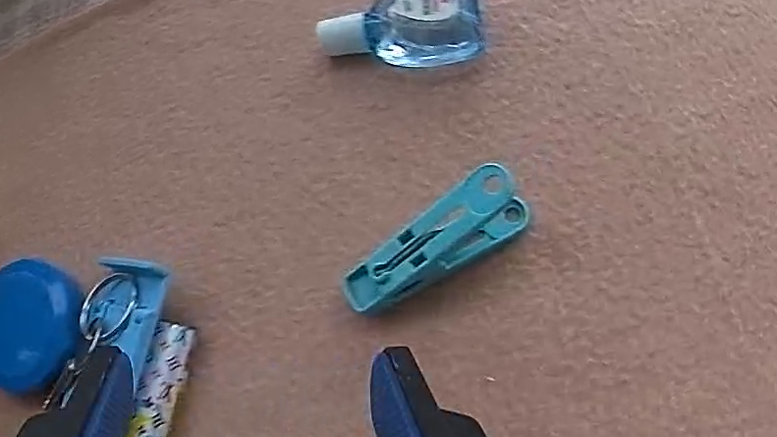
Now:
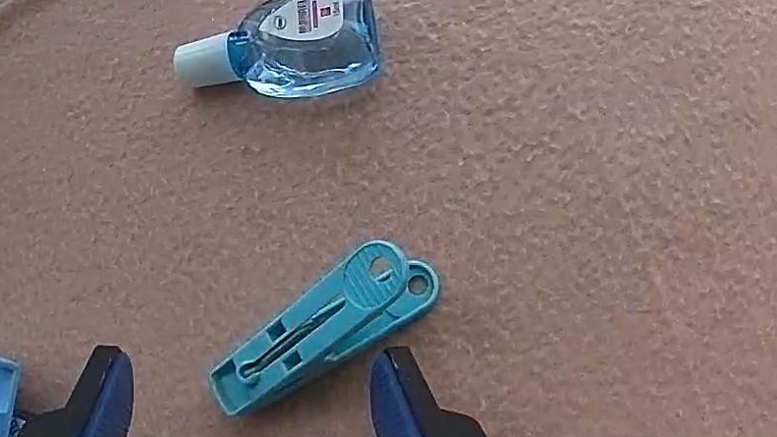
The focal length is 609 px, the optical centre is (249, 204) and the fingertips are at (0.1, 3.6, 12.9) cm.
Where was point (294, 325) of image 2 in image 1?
[419, 232]
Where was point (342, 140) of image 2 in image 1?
[452, 102]
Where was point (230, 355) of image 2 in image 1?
[362, 262]
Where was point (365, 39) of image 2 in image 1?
[473, 25]
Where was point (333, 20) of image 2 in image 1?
[450, 7]
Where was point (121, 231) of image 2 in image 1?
[263, 168]
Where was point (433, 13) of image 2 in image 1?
[524, 9]
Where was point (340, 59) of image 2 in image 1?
[453, 38]
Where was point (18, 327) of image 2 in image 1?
[160, 248]
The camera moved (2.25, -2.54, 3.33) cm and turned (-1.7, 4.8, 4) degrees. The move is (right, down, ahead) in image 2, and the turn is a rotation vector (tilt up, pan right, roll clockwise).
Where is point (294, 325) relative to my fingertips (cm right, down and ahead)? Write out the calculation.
Same point in image 1: (419, 232)
Lens distortion: small
With the camera's turn undone = (419, 232) rotated by (1.7, -4.8, -4) degrees = (366, 204)
Shift in y = 204 - 325 = -121 px
Pixels from centre = 204 - 204 = 0 px
Depth = (focal length * move down - pixels from centre * move ahead) / shift = (609 * (-2.54) - 0 * 3.33) / (-121) = (-1546.86 - 0) / (-121) = -1546.86 / (-121) = 12.8 cm
Right of the camera = (x - centre x) * depth / focal length = (294 - 249) * 12.8 / 609 = 0.9 cm
Down from the camera = (y - centre y) * depth / focal length = (325 - 204) * 12.8 / 609 = 2.5 cm
From the fingertips = (right, down, depth) - fingertips = (0.9, 2.5, 12.8) - (0.1, 3.6, 12.9) = (0.8, -1.1, -0.1) cm
If I closed now, would that point be between the fingertips? maybe
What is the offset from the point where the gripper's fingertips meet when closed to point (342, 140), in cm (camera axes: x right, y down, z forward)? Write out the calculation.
Same point in image 1: (452, 102)
Lens distortion: too large to triangulate
Depth by eye ~ 15.4 cm
Right of the camera = (x - centre x) * depth / focal length = (342 - 249) * 15.4 / 609 = 2.4 cm
Down from the camera = (y - centre y) * depth / focal length = (140 - 204) * 15.4 / 609 = -1.6 cm
From the fingertips = (right, down, depth) - fingertips = (2.4, -1.6, 15.4) - (0.1, 3.6, 12.9) = (2.3, -5.2, 2.5) cm
If I closed now, would that point be between the fingertips? no
